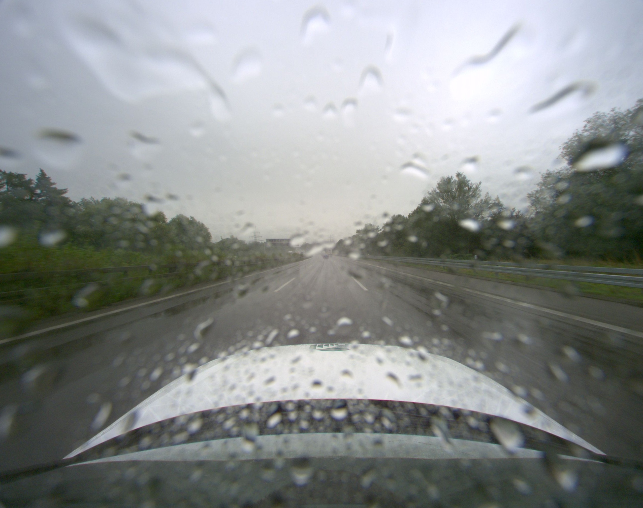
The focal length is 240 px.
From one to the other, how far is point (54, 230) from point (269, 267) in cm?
3953

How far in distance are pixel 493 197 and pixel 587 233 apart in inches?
705

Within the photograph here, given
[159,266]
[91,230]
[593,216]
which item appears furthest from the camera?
[91,230]

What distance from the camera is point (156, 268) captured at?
1074cm

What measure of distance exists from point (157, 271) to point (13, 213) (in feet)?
150

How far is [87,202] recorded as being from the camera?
52935 millimetres

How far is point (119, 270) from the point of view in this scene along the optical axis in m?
8.86

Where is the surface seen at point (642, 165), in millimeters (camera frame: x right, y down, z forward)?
(18704, -5101, 14210)

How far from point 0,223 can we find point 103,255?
4699 centimetres

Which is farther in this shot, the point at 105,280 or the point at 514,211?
the point at 514,211

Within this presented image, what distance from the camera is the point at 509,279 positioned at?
11444 mm

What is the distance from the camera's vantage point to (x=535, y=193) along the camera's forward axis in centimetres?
2295

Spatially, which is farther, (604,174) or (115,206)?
(115,206)

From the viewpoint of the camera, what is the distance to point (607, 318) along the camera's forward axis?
17.1ft

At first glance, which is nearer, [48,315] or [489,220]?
[48,315]

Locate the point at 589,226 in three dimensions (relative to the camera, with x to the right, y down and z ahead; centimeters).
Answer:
(1866, -183, 1706)

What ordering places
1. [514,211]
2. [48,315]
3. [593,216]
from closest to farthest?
[48,315]
[593,216]
[514,211]

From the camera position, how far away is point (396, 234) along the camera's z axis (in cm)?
7210

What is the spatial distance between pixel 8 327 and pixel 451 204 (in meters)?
42.1

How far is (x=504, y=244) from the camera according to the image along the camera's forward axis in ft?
99.1

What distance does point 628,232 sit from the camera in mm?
19666

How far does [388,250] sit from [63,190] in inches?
2727

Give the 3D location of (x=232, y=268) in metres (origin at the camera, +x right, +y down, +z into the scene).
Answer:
(-6.92, 1.15, 17.71)
